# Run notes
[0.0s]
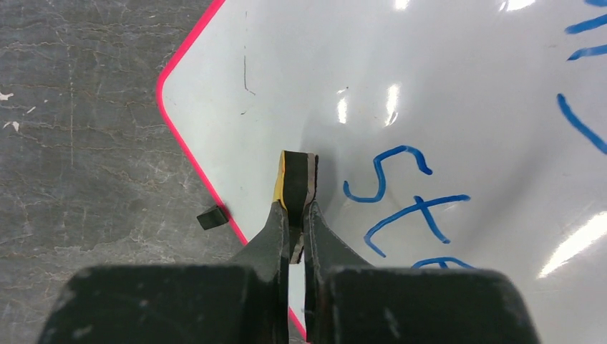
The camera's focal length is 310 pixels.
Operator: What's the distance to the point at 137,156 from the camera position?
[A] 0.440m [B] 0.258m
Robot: [B] 0.258m
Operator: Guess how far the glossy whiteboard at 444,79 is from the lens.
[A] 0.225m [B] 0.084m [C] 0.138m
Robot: [C] 0.138m
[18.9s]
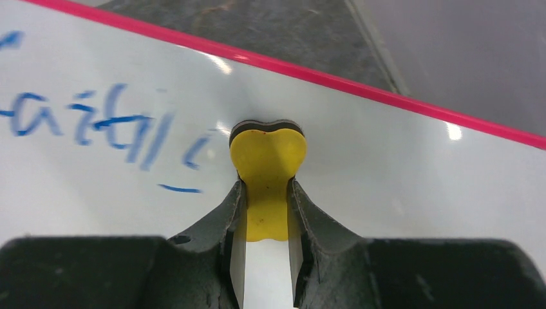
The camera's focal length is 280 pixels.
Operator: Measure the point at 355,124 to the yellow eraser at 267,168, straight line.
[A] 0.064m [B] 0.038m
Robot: [A] 0.064m
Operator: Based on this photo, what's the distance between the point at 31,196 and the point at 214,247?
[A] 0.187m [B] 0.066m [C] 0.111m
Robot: [A] 0.187m
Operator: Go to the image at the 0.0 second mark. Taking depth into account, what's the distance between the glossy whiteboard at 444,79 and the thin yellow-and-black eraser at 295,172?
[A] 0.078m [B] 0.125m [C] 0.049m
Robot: [A] 0.078m
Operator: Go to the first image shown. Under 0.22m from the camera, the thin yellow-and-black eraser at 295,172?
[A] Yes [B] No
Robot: [A] Yes
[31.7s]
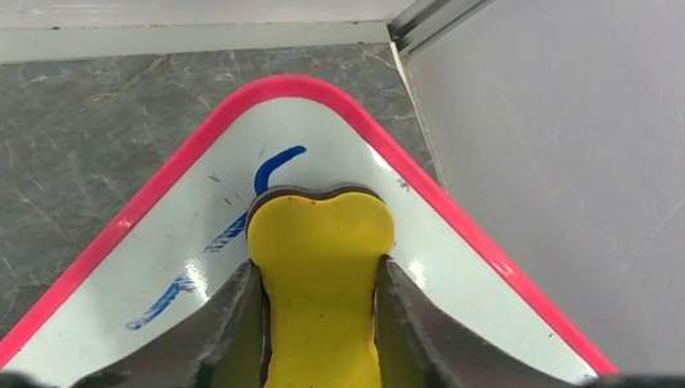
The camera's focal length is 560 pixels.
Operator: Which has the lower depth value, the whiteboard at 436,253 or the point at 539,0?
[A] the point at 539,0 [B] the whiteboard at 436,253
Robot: [B] the whiteboard at 436,253
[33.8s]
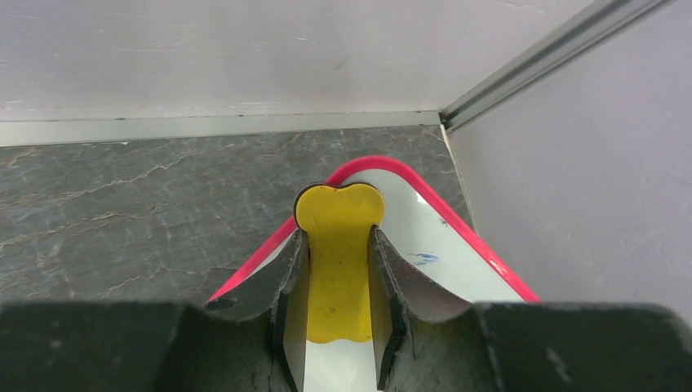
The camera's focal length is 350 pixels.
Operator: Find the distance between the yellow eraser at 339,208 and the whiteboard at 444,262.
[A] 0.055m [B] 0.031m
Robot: [A] 0.055m
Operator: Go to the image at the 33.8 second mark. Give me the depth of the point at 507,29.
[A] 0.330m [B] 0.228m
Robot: [A] 0.330m
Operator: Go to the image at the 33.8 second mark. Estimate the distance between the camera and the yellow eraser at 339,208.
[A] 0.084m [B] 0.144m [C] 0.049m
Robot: [B] 0.144m
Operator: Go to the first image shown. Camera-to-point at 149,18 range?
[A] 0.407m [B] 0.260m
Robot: [B] 0.260m
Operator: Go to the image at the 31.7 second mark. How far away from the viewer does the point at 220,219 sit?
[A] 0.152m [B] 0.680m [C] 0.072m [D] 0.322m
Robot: [A] 0.152m
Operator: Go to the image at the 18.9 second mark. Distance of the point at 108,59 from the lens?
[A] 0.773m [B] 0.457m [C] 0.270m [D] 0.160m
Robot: [D] 0.160m
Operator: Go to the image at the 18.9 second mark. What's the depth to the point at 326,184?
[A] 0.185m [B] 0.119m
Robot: [A] 0.185m
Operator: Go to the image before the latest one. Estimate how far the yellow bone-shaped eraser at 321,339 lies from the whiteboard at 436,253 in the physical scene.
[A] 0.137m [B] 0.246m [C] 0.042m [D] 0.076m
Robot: [C] 0.042m
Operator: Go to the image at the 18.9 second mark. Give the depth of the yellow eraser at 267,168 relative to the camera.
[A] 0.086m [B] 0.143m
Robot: [B] 0.143m
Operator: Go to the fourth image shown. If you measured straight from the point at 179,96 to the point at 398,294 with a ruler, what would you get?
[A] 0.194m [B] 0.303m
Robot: [B] 0.303m
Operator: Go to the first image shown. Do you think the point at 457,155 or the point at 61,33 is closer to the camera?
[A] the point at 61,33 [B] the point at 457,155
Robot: [B] the point at 457,155
